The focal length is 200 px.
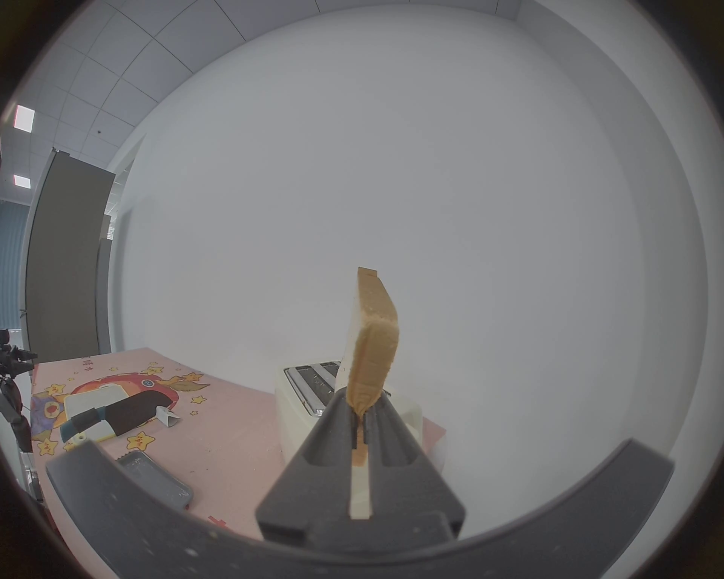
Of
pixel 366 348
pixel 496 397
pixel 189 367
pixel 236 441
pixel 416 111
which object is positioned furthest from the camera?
pixel 189 367

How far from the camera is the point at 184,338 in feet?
1.782

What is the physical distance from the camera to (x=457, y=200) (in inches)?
15.71

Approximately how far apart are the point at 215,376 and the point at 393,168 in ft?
2.627

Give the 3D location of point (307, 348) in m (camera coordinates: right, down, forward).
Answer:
(-0.128, 0.144, 0.450)

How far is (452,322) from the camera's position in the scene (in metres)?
0.389

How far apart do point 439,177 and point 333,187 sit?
260mm

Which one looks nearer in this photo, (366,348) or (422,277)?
(366,348)

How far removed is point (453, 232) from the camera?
1.312 feet

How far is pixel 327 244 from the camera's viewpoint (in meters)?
0.453

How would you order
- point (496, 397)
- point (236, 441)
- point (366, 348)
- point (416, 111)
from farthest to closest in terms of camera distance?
1. point (416, 111)
2. point (496, 397)
3. point (236, 441)
4. point (366, 348)

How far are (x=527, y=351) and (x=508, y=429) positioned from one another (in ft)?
0.675

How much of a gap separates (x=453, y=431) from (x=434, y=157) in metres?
0.665

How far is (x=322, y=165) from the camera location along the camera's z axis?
45.8cm

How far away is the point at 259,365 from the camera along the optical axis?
47.5 cm

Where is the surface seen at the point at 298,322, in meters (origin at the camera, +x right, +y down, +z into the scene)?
(-0.152, 0.083, 0.457)

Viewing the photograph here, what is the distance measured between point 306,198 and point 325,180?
67 mm

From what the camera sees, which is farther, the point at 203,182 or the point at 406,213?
the point at 203,182

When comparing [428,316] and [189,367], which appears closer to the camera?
[428,316]

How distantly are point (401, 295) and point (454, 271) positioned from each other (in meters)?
0.127

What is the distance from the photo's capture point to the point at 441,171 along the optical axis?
0.407m

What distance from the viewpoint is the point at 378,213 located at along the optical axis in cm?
43.3

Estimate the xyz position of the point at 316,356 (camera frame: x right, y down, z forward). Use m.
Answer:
(-0.108, 0.161, 0.445)
